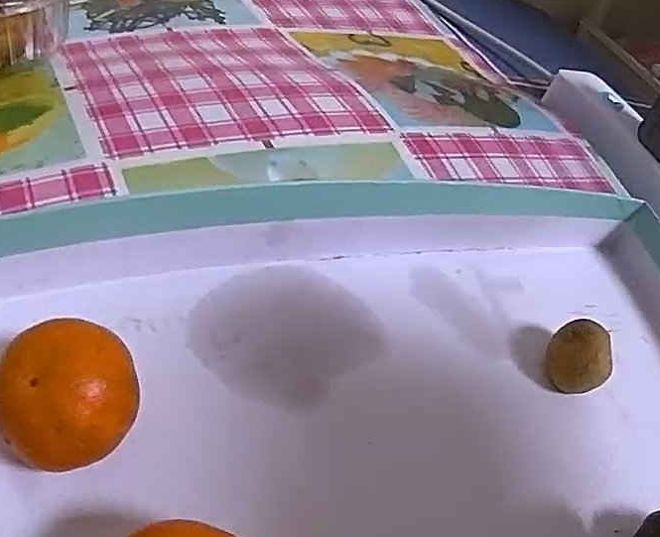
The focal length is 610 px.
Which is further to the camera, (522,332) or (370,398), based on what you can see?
(522,332)

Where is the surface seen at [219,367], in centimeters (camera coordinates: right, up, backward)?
(-3.0, -2.7, -16.4)

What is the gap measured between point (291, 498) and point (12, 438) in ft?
0.230

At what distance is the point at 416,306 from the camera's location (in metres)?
0.201

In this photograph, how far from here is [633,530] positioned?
0.170 m

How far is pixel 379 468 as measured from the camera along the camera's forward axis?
0.517ft

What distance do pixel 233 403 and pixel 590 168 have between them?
0.783 ft

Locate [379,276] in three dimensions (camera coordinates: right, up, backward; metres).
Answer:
(0.017, -0.002, -0.205)

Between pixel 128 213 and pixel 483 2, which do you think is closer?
pixel 128 213

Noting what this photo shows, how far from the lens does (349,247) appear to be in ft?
0.672

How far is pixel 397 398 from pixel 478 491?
3.6cm

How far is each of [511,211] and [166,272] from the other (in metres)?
0.130

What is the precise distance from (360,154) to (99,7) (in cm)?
18.8

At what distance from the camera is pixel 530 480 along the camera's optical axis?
0.169 metres

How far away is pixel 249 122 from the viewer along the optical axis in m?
0.240

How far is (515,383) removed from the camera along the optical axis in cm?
19.3

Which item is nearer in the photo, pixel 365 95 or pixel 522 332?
pixel 522 332

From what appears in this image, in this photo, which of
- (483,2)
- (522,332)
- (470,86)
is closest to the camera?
(522,332)

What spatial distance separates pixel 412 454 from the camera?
16.3 cm

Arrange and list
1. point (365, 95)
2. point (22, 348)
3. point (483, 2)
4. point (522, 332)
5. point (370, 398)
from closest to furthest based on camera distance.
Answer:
point (22, 348) → point (370, 398) → point (522, 332) → point (365, 95) → point (483, 2)

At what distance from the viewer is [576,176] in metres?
0.292

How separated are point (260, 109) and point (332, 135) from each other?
31 millimetres

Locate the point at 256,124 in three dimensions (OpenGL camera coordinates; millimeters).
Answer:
(-27, 58, -240)
